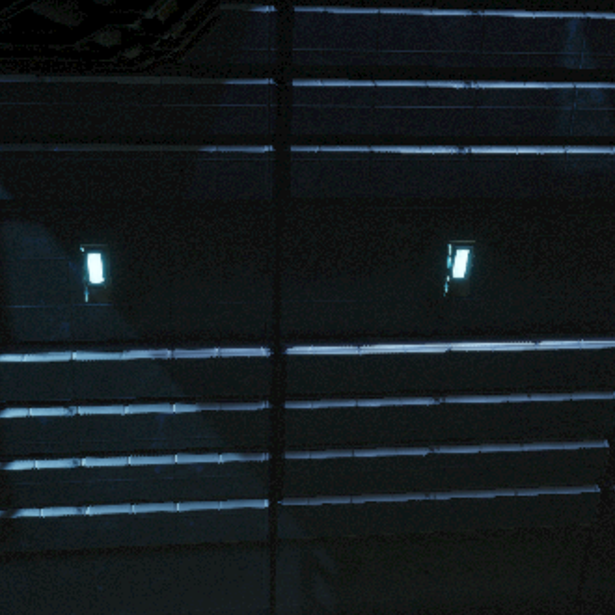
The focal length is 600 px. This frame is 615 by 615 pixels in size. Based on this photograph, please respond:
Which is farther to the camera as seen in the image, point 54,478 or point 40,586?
point 40,586

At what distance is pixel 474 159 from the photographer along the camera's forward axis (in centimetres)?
896

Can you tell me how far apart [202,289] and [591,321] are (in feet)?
21.4

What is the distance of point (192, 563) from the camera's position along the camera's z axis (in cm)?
1090

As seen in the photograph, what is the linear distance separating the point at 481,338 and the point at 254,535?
17.1 feet

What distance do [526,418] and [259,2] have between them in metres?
7.93

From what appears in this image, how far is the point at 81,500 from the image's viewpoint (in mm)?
9909

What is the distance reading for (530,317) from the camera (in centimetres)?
1022

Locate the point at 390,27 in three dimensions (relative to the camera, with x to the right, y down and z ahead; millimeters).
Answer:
(1130, -3901, 8150)

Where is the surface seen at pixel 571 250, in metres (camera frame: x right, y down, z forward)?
(4.22, -0.95, 9.92)

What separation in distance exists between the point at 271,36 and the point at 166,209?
9.43 ft

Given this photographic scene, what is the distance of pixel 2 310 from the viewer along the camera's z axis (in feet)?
29.1

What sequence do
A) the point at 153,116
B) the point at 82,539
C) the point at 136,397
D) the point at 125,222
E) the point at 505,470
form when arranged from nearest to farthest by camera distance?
1. the point at 153,116
2. the point at 125,222
3. the point at 136,397
4. the point at 82,539
5. the point at 505,470

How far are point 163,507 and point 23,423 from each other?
2.73 meters

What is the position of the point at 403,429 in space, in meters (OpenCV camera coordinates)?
(1.58, 2.03, 10.34)

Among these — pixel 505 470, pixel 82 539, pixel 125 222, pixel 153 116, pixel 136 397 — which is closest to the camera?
pixel 153 116

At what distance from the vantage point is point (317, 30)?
26.3 feet

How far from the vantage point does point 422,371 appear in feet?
32.9

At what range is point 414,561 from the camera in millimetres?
11581

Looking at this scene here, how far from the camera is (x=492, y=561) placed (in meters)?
11.8

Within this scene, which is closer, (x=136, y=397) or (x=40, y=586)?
(x=136, y=397)

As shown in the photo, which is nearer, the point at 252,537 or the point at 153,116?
the point at 153,116

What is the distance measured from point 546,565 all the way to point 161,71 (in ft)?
36.9
